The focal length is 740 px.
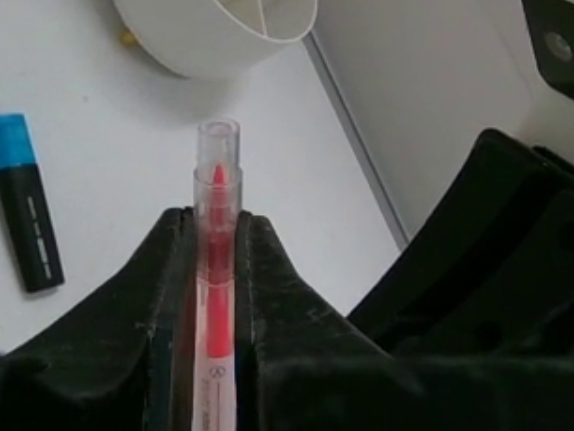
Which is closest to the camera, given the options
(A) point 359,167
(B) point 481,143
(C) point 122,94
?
(B) point 481,143

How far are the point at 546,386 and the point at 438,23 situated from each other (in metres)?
0.731

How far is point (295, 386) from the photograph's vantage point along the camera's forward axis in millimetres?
35

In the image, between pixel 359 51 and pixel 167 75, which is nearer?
pixel 167 75

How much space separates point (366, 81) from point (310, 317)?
0.706 m

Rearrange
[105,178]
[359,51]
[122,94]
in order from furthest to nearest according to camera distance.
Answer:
1. [359,51]
2. [122,94]
3. [105,178]

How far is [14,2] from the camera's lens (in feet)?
1.520

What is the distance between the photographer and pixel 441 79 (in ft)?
2.420

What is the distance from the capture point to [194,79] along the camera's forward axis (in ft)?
1.884

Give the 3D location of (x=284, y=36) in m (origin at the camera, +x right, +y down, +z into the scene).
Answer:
(-0.002, -0.134, 0.540)

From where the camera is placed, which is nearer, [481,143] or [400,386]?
[400,386]

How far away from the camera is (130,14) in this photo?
50.4cm

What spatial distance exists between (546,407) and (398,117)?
751mm

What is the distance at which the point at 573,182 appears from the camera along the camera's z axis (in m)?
0.197

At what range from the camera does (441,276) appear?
0.203 metres

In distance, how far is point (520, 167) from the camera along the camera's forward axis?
0.202 meters

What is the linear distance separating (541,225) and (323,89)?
55.5 centimetres

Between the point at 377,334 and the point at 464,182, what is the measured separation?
50 millimetres

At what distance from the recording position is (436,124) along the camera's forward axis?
752 mm

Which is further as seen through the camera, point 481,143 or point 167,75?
point 167,75

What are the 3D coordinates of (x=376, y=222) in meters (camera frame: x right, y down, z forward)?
(0.085, 0.005, 0.718)

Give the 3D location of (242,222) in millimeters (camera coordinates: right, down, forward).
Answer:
(-8, 1, 135)

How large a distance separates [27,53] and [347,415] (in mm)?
474
